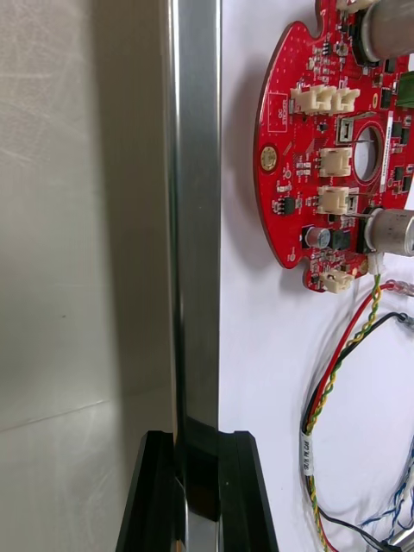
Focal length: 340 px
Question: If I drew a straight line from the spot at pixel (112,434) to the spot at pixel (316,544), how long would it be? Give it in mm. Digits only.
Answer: 181

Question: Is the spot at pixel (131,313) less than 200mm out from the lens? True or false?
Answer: true

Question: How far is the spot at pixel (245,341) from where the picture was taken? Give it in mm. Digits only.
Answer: 138

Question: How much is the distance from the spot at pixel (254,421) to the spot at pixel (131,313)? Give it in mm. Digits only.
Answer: 83

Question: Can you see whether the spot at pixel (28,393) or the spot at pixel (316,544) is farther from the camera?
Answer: spot at pixel (316,544)

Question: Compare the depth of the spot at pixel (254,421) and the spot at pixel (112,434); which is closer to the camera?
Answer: spot at pixel (112,434)

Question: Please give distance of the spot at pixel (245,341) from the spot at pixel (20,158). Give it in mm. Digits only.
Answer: 100

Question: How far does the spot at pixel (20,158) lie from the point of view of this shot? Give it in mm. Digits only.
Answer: 84

